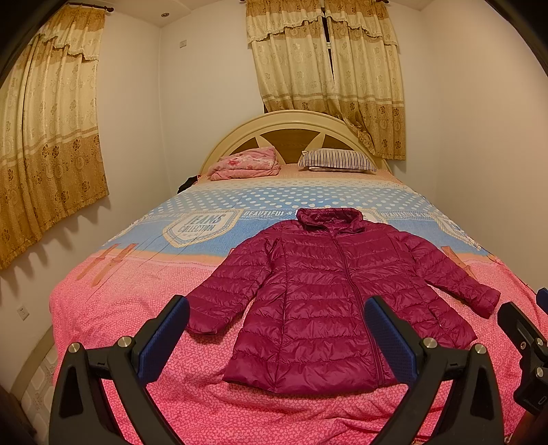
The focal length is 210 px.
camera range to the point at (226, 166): 1.56m.
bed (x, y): (144, 308)
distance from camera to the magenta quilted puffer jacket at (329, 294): 0.38m.
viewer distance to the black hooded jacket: Not in view.
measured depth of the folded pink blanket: 1.54m.
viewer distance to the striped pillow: 1.52m.
